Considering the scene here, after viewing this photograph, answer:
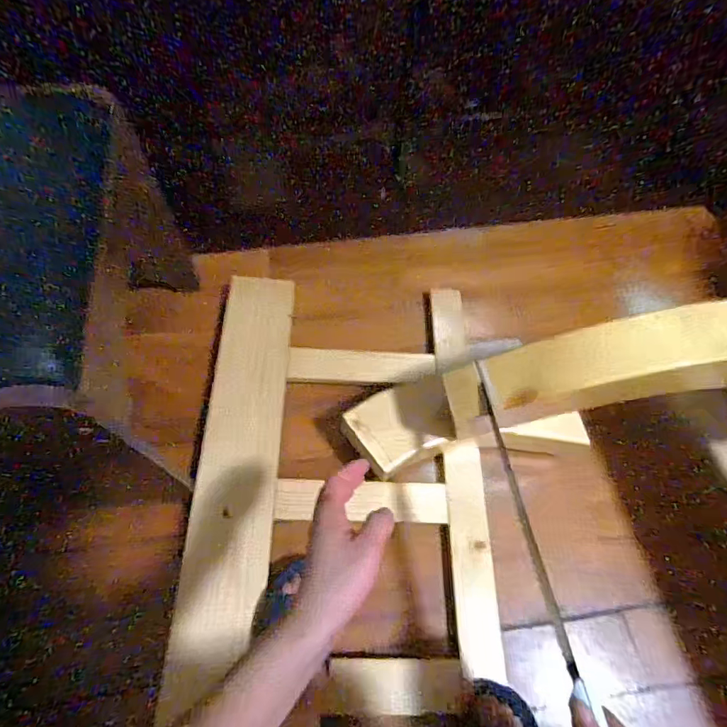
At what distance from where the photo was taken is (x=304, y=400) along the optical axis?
28.42 inches

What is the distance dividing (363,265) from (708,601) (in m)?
0.713

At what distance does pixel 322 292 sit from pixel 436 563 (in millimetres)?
490

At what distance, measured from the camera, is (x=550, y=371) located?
2.546 ft

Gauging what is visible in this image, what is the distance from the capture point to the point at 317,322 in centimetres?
81.5

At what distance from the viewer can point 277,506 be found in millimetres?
639

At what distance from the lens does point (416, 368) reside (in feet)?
2.524

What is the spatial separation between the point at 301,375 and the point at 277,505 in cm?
22.1

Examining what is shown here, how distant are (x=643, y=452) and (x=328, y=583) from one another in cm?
56.9

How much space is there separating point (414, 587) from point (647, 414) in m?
0.425

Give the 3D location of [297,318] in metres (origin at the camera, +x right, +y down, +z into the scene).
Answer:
(-0.120, -0.082, 0.799)

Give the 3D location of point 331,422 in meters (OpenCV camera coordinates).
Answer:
(-0.052, 0.097, 0.719)

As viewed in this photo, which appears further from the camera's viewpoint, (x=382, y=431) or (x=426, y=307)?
(x=426, y=307)

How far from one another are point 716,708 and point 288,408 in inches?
27.53

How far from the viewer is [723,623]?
1.896 feet

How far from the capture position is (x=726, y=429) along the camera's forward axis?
57.5 cm

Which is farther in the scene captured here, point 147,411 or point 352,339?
point 352,339

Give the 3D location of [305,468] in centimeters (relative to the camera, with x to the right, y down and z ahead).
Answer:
(-9.1, 16.2, 67.8)

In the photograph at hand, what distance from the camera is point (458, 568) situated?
0.615m

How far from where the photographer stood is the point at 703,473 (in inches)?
23.85

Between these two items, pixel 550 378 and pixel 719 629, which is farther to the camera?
pixel 550 378
